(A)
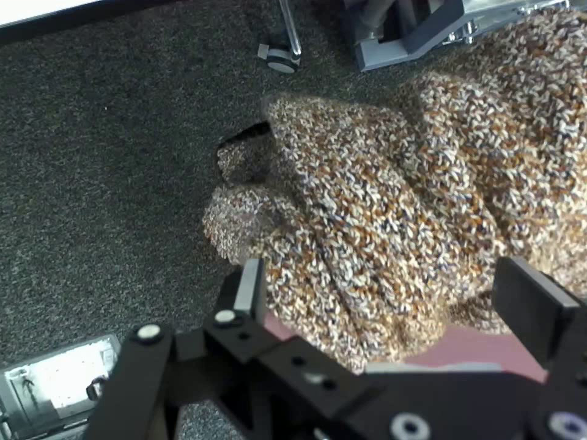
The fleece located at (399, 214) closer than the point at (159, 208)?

Yes

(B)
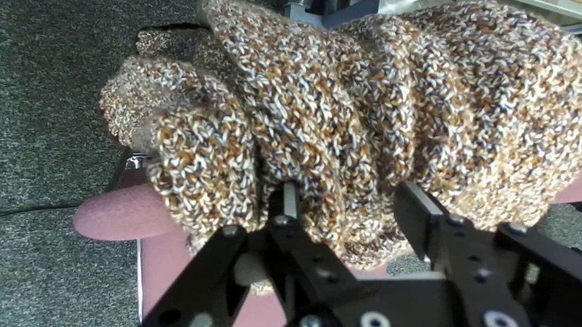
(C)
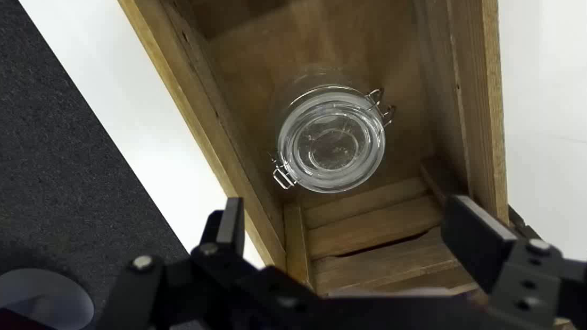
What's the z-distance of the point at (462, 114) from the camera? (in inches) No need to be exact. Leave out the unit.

13

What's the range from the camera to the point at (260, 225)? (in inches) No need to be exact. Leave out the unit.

14

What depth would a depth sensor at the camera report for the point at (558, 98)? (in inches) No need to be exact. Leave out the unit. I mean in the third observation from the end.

8

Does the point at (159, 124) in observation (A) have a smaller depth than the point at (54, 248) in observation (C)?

Yes

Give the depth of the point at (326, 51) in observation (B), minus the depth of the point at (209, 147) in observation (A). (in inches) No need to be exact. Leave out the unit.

-31

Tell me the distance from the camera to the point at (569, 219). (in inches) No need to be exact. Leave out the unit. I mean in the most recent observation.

21

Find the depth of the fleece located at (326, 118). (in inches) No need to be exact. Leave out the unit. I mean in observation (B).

6

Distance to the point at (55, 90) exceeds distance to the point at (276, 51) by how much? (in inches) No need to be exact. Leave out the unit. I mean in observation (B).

23

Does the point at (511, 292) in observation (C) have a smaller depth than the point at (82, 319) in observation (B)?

Yes

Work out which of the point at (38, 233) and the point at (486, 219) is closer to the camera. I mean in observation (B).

point at (486, 219)

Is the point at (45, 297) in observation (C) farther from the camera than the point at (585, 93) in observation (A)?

Yes

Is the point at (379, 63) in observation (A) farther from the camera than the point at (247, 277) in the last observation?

Yes

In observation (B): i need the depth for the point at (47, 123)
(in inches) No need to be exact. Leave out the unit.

30

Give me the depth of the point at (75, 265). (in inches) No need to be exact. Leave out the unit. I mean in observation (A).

38

